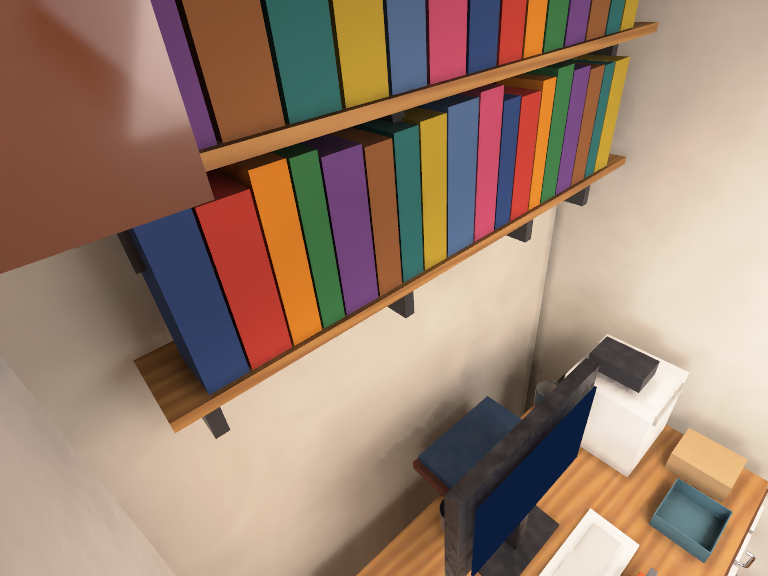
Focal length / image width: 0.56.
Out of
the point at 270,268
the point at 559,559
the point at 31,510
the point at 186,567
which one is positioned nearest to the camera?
the point at 31,510

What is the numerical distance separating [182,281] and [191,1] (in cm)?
34.6

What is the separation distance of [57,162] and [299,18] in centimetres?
54.9

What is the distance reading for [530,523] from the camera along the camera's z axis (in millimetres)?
1452

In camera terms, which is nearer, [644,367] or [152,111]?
[152,111]

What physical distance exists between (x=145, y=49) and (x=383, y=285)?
779mm

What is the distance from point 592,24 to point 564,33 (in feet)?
0.390

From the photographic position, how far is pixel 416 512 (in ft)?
6.867

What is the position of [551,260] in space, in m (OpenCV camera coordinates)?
(0.733, -0.120, 1.937)

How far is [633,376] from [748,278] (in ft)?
1.528

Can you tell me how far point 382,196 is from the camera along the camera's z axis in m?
0.814

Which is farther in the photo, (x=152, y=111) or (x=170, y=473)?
(x=170, y=473)

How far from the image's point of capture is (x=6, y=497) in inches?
14.51

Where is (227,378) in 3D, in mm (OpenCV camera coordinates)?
(-264, 153, 745)

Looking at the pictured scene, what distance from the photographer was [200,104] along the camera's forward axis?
550 millimetres

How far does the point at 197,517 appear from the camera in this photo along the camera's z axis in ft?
3.812

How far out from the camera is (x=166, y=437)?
3.278ft

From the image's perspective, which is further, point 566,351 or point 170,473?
point 566,351

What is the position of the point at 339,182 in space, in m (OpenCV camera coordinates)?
(-0.074, -0.176, 0.737)

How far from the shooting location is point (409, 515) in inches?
80.84

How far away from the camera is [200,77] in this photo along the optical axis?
54.9 centimetres

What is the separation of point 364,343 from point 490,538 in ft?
1.986

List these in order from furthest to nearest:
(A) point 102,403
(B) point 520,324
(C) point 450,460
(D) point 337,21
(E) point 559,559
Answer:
(B) point 520,324, (C) point 450,460, (E) point 559,559, (A) point 102,403, (D) point 337,21
